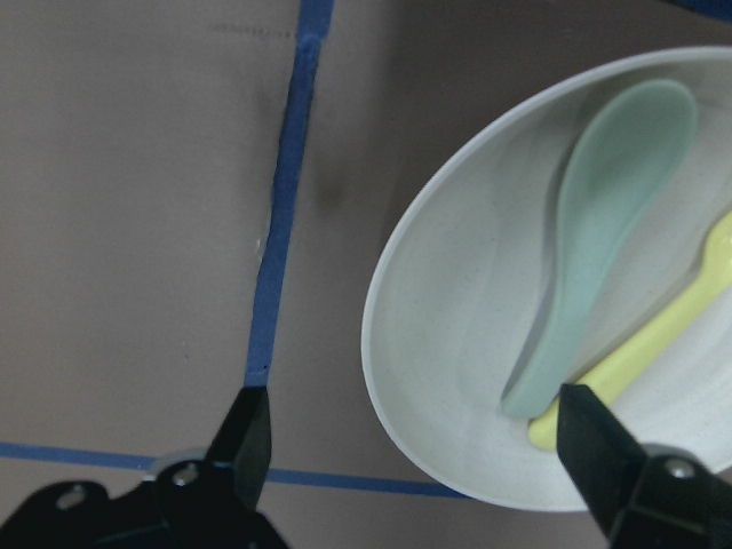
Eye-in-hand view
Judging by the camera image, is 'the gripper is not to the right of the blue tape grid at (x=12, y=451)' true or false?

false

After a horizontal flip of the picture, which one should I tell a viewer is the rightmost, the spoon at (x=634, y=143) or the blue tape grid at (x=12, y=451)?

the blue tape grid

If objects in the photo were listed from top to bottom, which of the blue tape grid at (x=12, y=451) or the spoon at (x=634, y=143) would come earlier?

the spoon

